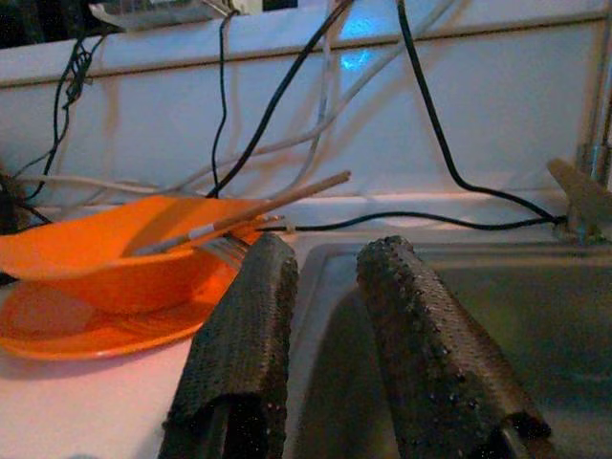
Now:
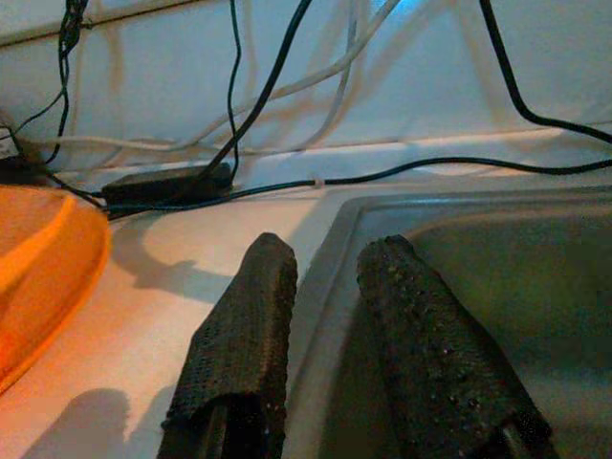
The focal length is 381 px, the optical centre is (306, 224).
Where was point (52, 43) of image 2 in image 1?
[49, 91]
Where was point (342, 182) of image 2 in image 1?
[311, 229]
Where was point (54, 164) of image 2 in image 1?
[35, 200]
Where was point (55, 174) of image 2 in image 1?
[36, 208]
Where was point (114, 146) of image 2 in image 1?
[99, 187]
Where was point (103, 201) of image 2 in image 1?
hidden
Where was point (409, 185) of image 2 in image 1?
[368, 235]
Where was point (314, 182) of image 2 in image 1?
[285, 228]
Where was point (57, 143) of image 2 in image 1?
[42, 181]
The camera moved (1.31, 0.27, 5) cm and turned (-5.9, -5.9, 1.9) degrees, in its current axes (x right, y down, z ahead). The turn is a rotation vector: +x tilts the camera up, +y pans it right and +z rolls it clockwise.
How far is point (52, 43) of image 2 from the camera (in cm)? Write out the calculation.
Match in image 1: (49, 91)
Lens distortion: small
Corrected for the turn = (49, 91) rotated by (5.9, 5.9, -1.9) degrees = (89, 63)
Shift in x = 89 - 52 = 37 px
Pixels from centre = 89 - 306 = -217 px
Depth = (focal length * move right - pixels from centre * move ahead) / shift = (381 * 1.31 - (-217) * 5) / 37 = (499.11 - (-1085)) / 37 = 1584.11 / 37 = 42.8 cm
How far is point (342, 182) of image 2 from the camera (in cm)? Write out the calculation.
Match in image 1: (311, 229)
Lens distortion: small
Corrected for the turn = (311, 229) rotated by (5.9, 5.9, -1.9) degrees = (350, 189)
Shift in x = 350 - 342 = 8 px, too small to triangulate
Depth ~ 39.3 cm
